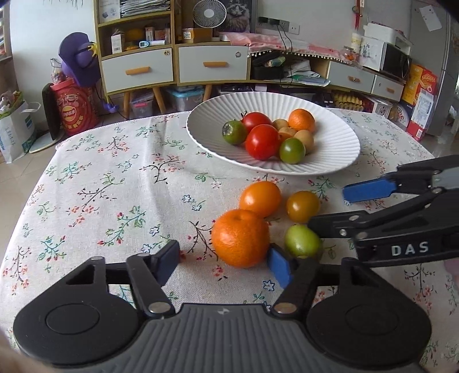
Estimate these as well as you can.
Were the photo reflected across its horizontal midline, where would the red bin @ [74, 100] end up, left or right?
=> left
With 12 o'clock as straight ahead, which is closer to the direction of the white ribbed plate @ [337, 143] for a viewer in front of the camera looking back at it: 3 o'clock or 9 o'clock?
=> 9 o'clock
